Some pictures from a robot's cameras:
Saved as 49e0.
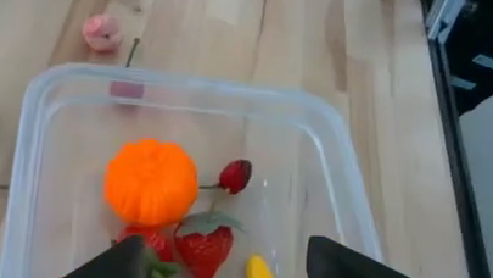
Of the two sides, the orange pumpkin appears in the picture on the left.
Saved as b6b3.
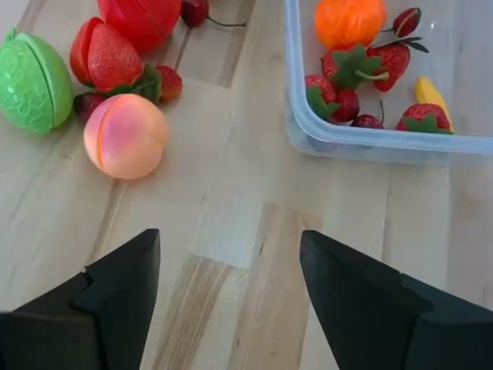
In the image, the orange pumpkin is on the right.
